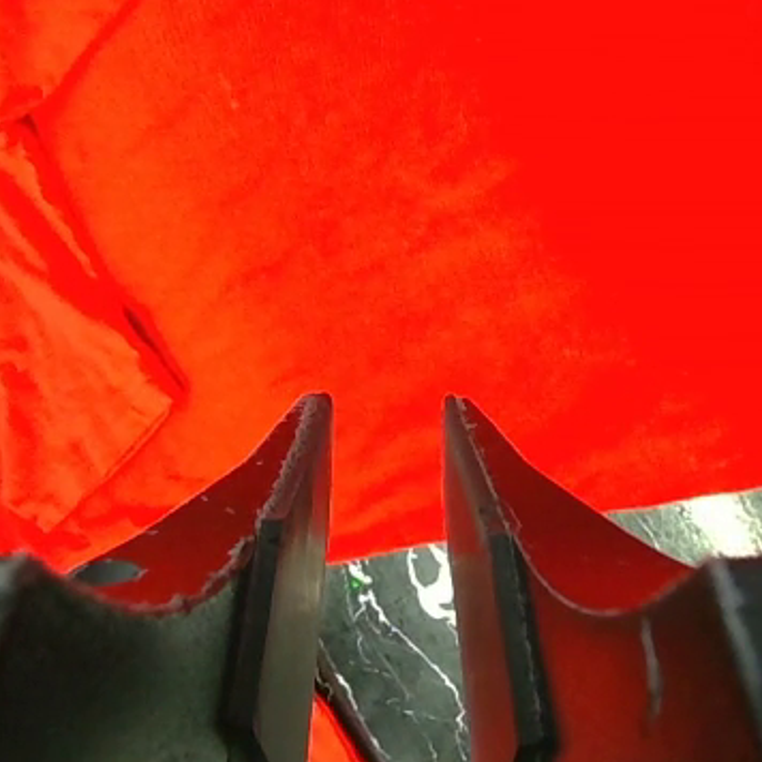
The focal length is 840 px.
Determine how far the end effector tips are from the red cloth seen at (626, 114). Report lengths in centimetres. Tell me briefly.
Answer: I estimate 12.9 cm.
